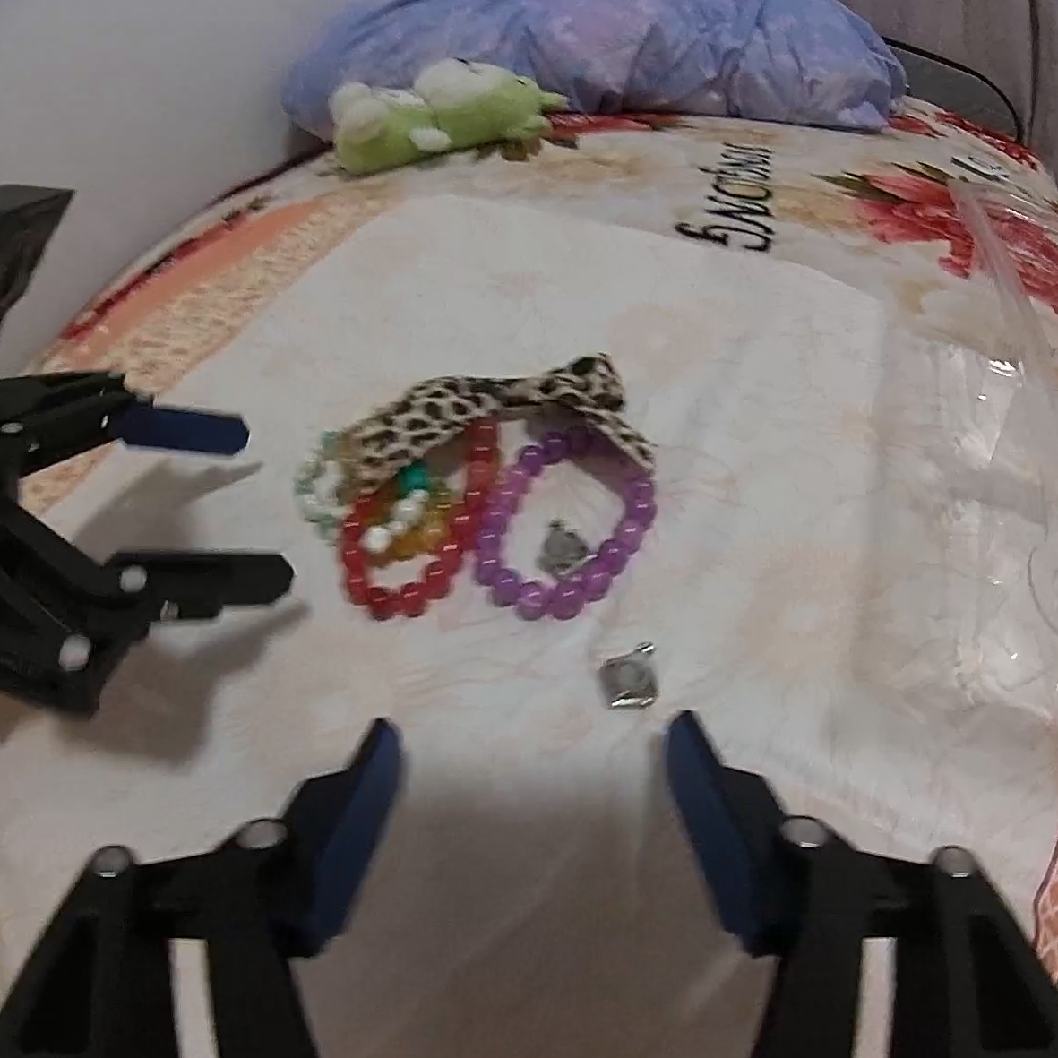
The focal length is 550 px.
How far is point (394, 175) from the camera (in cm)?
40.1
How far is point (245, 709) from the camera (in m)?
0.153
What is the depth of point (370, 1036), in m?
0.098
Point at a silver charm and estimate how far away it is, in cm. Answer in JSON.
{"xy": [630, 682], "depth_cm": 14.1}
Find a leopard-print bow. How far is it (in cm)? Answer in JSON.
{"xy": [431, 415], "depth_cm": 18.4}
